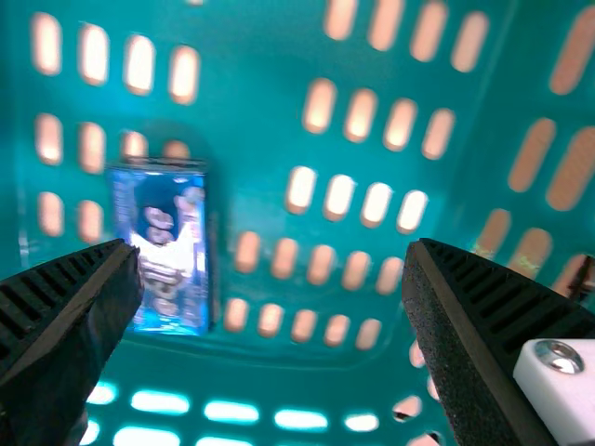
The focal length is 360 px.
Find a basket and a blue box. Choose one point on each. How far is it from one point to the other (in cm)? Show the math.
Basket: pixel (363, 129), depth ≈ 15.6 cm
Blue box: pixel (160, 194), depth ≈ 14.3 cm
Difference across the image ≈ 8.7 cm
Depth difference = 15.6 - 14.3 = 1.3 cm
Total distance = sqrt(difference across the image^2 + depth difference^2) = sqrt(8.7^2 + 1.3^2) = 8.8 cm
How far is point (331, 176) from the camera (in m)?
0.163
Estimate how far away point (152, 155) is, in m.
0.157
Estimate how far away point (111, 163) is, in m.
0.158
